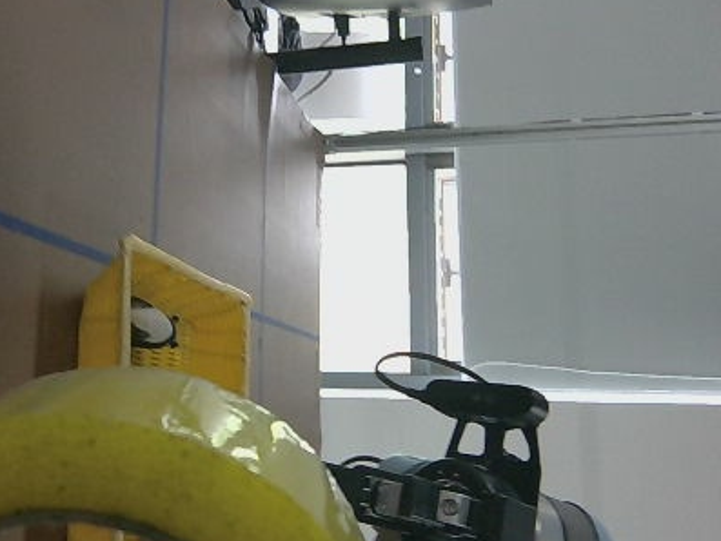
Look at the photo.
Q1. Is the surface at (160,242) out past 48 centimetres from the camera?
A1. Yes

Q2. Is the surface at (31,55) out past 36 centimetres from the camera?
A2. Yes

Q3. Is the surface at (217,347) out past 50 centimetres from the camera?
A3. Yes

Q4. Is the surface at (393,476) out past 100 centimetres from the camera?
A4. No

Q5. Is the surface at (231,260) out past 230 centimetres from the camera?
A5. No

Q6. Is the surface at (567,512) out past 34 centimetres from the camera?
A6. Yes

